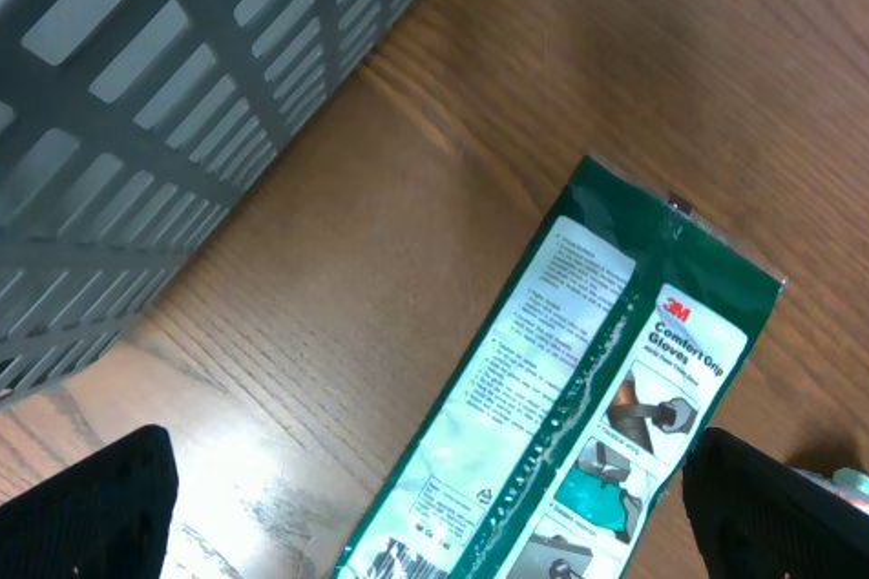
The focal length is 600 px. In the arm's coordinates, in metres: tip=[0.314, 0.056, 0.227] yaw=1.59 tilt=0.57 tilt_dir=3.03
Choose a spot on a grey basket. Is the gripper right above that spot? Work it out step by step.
Grey basket: pixel (46, 178)
Where the gripper would land: (389, 359)
Error right in the picture ≈ -0.079 m
Error up in the picture ≈ 0.053 m
Picture right, in the arm's axes = (cos(yaw), sin(yaw)) = (cos(1.59), sin(1.59)) = (-0.019, 1.000)
Picture up, in the arm's axes = (-sin(yaw), cos(yaw)) = (-1.000, -0.019)
Move = error right × picture right + error up × picture up = -0.079 × (-0.019, 1.000) + 0.053 × (-1.000, -0.019) = (-0.051, -0.080) m
New position = tip + move = (0.314, 0.056) + (-0.051, -0.080) = (0.263, -0.024) m
Distance to move = √((-0.051)² + (-0.080)²) = 0.095 m
Lined up (within 0.02 m)? 0.095 ≥ 0.02, so no
